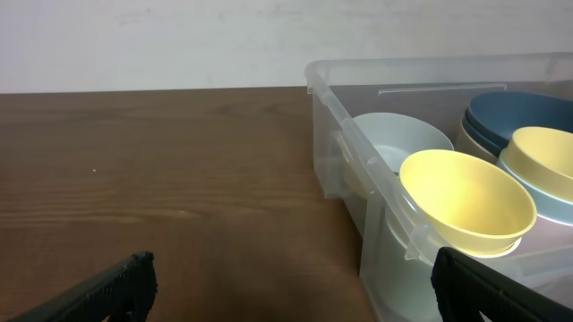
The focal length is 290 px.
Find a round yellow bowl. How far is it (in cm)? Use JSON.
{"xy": [474, 201], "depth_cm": 19.9}
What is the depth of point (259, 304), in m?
0.25
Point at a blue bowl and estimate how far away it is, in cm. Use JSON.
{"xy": [502, 112], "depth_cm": 38.0}
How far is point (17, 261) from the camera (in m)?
0.27
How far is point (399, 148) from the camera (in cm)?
38.6
